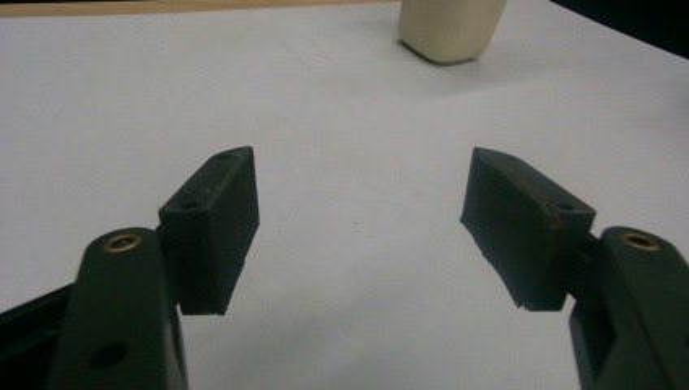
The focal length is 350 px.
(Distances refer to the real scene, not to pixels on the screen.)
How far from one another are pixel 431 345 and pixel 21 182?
0.737ft

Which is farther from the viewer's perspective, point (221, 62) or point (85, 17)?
point (85, 17)

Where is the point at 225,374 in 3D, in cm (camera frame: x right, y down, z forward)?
(-4.6, 6.9, 13.6)

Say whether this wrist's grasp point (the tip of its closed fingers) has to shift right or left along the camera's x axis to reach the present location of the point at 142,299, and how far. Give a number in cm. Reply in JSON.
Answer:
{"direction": "left", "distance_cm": 3.9}

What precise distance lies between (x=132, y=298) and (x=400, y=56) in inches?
14.31

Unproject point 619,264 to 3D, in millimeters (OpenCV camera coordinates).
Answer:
(51, 13, 64)

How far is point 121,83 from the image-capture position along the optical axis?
264mm

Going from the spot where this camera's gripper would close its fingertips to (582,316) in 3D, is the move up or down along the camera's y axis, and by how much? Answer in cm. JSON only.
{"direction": "down", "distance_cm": 3.0}

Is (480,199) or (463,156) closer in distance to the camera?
(480,199)

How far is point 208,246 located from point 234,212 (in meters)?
0.016

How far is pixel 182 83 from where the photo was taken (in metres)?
0.274

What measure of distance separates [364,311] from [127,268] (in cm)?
11.5

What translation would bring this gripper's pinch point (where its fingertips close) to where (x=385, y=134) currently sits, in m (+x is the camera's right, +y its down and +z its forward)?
(0.026, -0.041, 0.157)

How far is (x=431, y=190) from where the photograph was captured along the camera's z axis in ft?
0.742

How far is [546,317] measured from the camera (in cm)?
17.3

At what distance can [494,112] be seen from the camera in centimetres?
31.0

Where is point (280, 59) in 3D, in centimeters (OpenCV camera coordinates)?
(-6.0, -12.6, 32.6)

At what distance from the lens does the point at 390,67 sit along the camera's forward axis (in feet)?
1.135

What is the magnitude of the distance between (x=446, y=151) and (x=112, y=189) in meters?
0.214

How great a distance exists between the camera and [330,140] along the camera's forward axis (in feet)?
0.818

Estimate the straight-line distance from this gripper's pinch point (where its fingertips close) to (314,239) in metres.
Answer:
0.086

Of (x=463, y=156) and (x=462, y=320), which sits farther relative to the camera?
(x=463, y=156)

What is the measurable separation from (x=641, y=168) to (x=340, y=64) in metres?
0.270

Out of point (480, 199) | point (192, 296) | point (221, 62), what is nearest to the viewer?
point (192, 296)

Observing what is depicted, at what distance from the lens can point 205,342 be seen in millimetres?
143

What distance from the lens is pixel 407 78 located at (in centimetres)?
33.4

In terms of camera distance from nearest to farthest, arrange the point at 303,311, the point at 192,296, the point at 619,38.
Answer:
the point at 192,296
the point at 303,311
the point at 619,38
